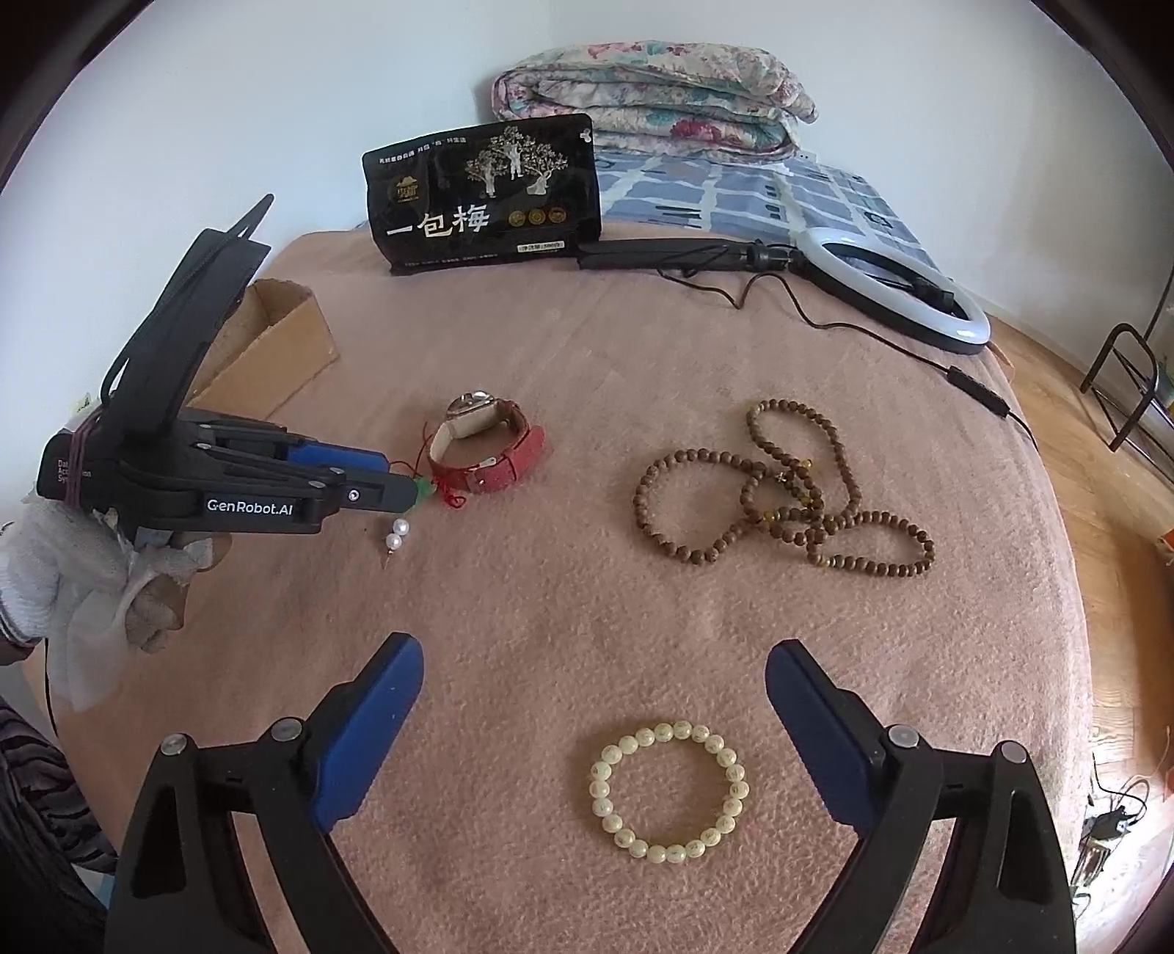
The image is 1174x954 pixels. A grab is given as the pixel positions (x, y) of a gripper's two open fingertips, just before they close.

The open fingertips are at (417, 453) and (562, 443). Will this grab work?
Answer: Yes

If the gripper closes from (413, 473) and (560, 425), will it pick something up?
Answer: Yes

